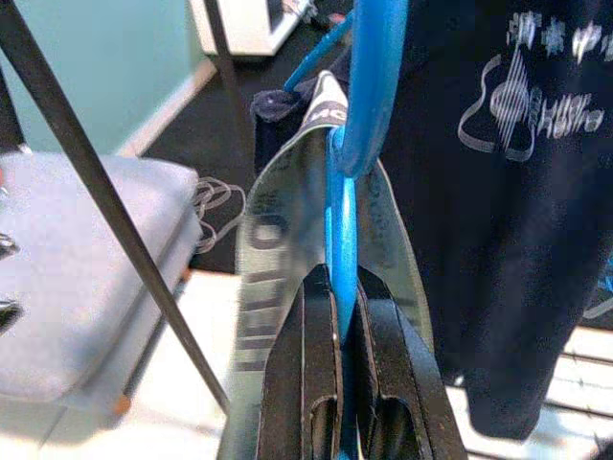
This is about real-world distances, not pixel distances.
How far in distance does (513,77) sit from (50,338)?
2.209 ft

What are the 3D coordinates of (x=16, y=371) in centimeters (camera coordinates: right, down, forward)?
(-41.1, 20.6, 55.2)

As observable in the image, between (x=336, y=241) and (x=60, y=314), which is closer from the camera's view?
(x=336, y=241)

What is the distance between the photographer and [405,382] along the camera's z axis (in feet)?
0.22

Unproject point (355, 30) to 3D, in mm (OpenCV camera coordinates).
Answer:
(9, -34, 66)

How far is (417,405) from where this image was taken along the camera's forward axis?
6.4 centimetres

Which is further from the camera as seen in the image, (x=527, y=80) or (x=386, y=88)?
(x=527, y=80)

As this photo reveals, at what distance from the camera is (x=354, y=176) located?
0.274ft

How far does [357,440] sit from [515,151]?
26.2 centimetres

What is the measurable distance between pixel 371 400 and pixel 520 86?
10.23 inches

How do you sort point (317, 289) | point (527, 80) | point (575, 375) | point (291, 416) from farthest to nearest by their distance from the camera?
point (575, 375), point (527, 80), point (317, 289), point (291, 416)

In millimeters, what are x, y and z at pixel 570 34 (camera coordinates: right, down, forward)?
(158, -115, 228)

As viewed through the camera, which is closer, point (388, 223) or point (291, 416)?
point (291, 416)

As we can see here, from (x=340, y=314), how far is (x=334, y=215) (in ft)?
0.07

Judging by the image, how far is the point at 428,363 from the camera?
72 mm

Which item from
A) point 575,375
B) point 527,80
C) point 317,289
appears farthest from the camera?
point 575,375

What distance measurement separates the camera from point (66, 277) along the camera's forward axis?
65.5 centimetres

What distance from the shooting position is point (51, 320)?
1.970ft

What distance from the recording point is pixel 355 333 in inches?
3.13

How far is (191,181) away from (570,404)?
93.7cm

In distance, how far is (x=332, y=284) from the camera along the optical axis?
8.5 centimetres

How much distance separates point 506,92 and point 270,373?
262mm

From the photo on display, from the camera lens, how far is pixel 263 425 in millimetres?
65
